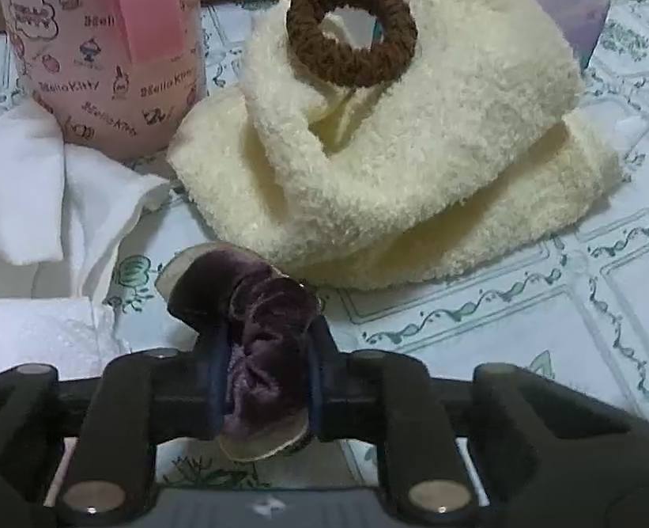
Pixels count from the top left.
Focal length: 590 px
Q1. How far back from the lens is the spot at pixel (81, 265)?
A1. 186mm.

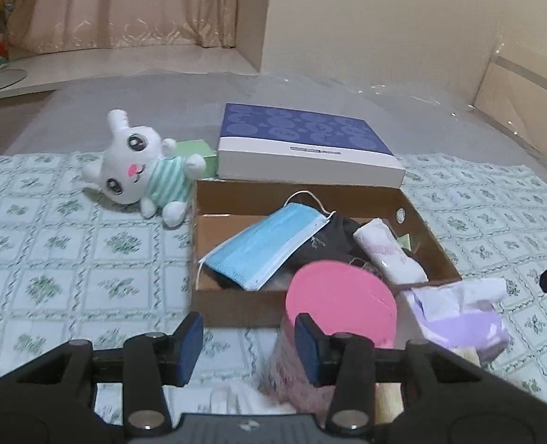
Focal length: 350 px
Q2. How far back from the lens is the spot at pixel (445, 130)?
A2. 1104mm.

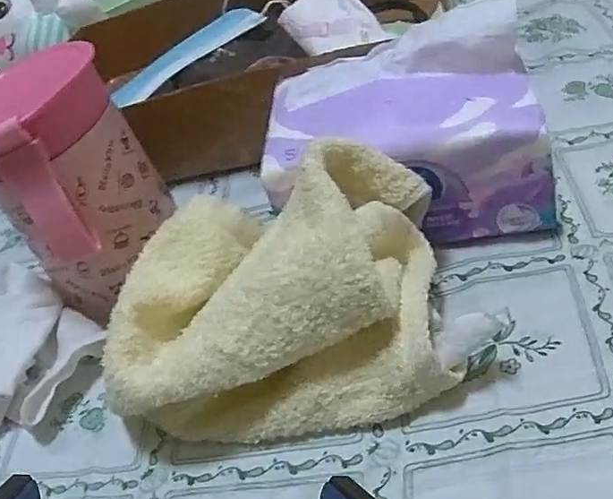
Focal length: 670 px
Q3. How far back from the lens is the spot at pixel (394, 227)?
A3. 284mm.

